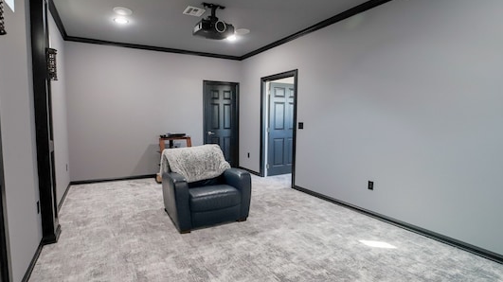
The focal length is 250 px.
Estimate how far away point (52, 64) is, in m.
2.477
